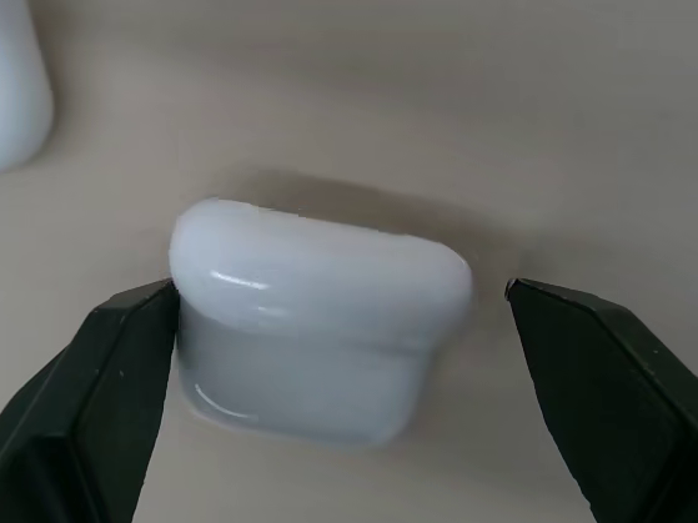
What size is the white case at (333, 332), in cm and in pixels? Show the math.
Physical size ≈ 4.7 cm
Opposite edges: (180, 302), (434, 353)
Size in pixels = √((434 − 180)² + (353 − 302)²) = 259 px
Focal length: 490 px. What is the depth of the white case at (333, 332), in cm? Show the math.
Depth = focal length × physical size ÷ size in pixels = 490 × 4.7 ÷ 259 = 8.9 cm
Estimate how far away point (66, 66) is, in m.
0.093
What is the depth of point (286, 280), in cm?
7.9
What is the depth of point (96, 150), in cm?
9.7
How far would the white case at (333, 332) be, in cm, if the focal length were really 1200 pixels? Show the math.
Depth = focal length × physical size ÷ size in pixels = 1200 × 4.7 ÷ 259 = 21.8 cm
